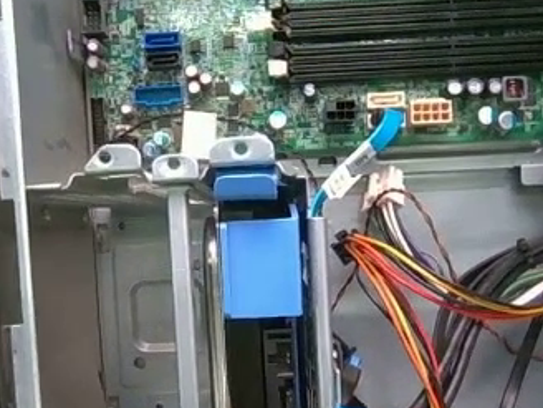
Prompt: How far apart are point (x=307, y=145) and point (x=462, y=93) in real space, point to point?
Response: About 76 mm.

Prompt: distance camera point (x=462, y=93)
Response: About 314 mm.

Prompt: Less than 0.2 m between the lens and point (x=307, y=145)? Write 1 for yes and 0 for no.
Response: 0

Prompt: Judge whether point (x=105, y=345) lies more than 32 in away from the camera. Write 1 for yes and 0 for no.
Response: 0

